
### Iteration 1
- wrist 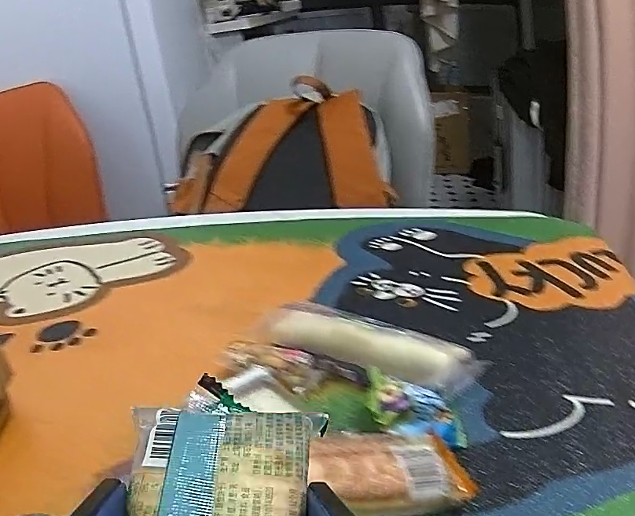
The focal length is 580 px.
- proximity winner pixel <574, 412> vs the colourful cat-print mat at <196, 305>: pixel <574, 412>
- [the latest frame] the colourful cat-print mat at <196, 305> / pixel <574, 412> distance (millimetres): 287

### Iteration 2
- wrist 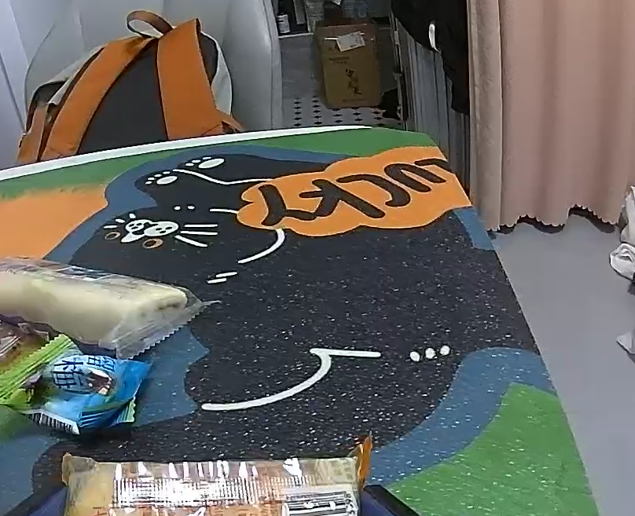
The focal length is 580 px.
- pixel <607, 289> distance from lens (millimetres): 1484
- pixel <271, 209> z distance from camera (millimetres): 371
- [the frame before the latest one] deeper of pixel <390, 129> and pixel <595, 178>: pixel <595, 178>

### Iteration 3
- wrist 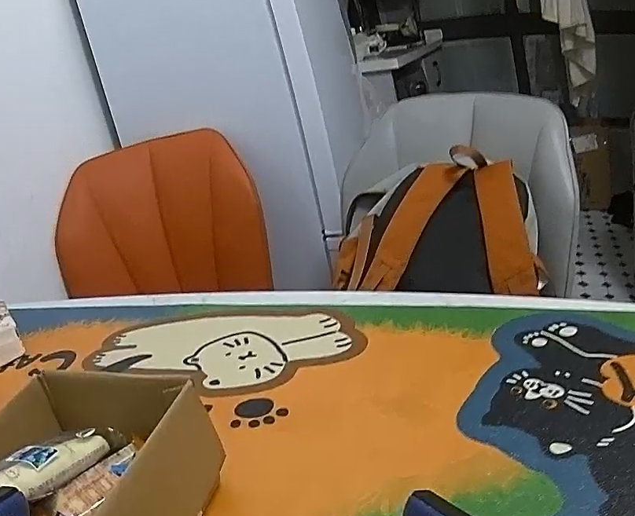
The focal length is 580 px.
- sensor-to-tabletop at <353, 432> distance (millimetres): 480
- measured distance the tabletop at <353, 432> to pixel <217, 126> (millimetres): 1001
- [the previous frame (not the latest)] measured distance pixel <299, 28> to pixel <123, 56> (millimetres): 2487
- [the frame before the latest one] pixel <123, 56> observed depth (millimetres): 809
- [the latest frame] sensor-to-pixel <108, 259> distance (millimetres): 1280
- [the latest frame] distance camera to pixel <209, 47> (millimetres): 1265
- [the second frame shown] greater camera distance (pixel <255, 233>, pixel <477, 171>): pixel <477, 171>
